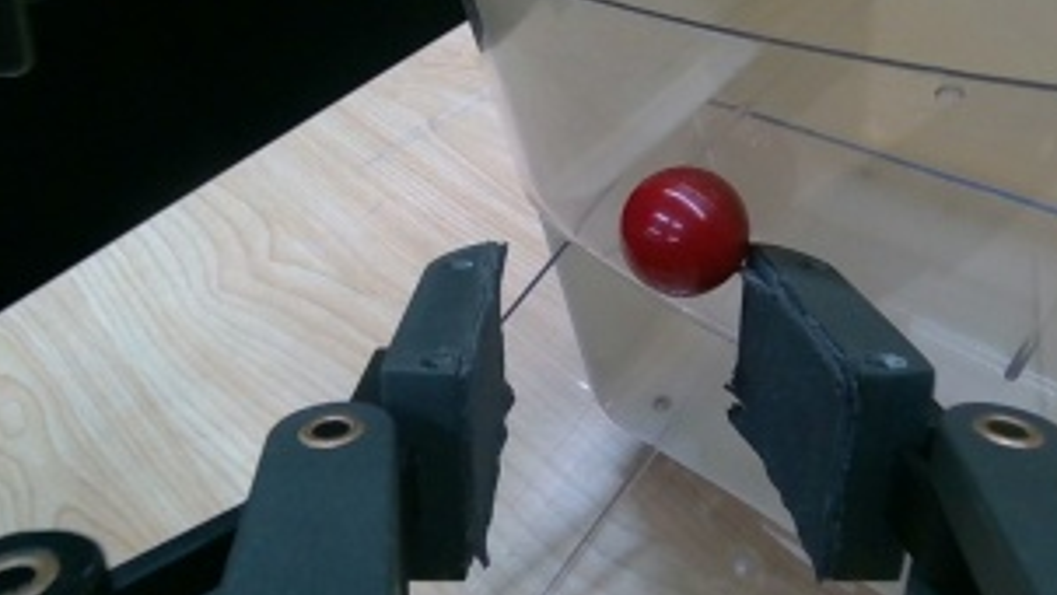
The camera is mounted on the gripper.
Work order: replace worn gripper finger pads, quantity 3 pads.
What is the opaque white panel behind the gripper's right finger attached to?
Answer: The panel isn't opaque white; it's clear, see-through plastic.
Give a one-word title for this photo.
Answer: Gripper
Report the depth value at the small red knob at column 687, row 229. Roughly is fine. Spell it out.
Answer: Ten centimetres.
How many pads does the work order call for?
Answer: The work order calls for 3 pads.
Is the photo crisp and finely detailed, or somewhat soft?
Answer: The photo is somewhat soft, with fine detail looking slightly blurred.
